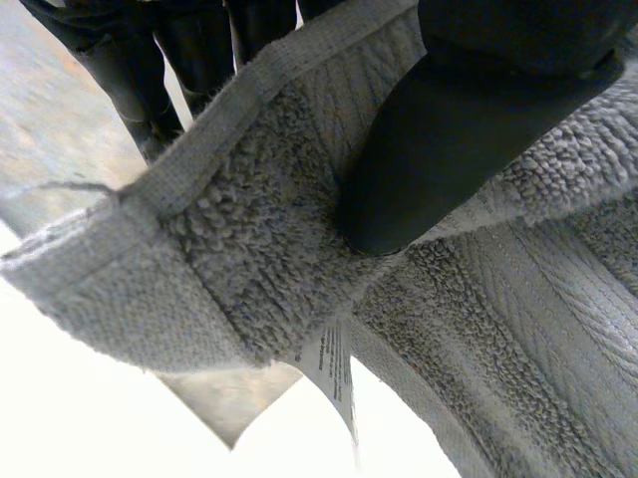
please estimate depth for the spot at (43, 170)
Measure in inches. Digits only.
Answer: 22.2
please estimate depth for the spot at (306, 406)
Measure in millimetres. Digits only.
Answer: 579
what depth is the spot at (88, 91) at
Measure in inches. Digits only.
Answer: 21.8
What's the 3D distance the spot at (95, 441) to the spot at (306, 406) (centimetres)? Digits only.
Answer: 27.6
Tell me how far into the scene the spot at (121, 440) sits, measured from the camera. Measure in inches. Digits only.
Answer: 17.5
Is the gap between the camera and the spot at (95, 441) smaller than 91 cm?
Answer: Yes
